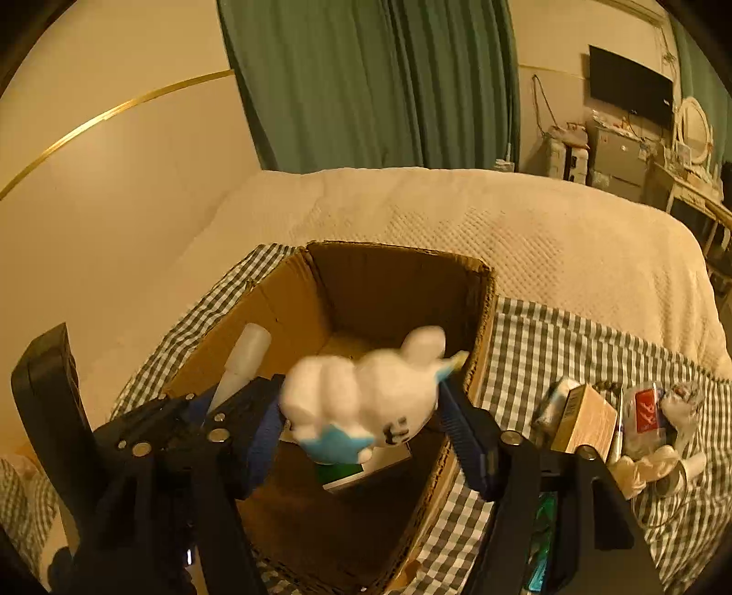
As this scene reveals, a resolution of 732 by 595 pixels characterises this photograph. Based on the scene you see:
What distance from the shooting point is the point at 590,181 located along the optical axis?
1.16 meters

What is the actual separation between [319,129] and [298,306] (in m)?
1.17

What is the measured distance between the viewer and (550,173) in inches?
50.27

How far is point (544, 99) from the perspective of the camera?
1.22 meters

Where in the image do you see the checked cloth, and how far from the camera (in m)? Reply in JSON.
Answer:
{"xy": [549, 339], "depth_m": 0.302}

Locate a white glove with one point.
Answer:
[641, 467]

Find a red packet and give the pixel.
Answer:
(645, 408)

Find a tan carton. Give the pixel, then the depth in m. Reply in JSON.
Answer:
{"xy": [586, 417], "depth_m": 0.191}

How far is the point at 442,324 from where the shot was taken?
0.28 m

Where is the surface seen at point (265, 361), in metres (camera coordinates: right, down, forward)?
(-0.110, 0.060, 0.293)

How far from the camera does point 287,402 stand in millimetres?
92

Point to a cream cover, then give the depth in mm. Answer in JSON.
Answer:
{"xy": [503, 229], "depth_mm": 399}

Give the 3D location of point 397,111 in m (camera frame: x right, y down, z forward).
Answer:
(0.239, -1.444, 1.721)

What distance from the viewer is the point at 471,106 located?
1.58 meters

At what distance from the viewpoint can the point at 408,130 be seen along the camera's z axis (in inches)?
73.77

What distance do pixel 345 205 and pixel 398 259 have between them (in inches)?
13.49

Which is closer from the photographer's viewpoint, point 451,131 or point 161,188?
point 161,188

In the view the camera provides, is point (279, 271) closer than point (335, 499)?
No

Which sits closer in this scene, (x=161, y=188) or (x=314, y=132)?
(x=161, y=188)

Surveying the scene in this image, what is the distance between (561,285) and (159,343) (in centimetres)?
59.0

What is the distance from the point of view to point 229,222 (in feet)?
2.13

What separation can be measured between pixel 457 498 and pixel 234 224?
712mm
